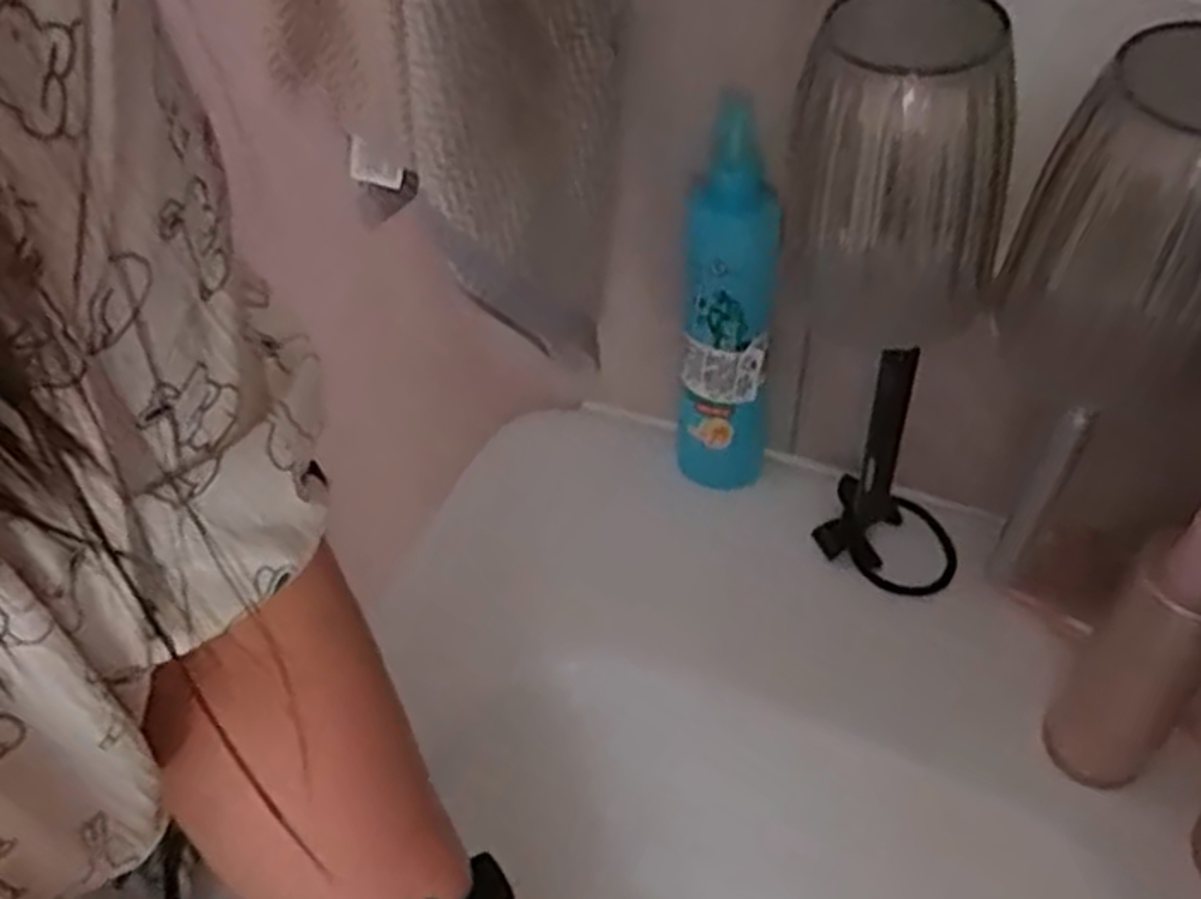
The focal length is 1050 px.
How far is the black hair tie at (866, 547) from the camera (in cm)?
53.0
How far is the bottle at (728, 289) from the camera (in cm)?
50.0
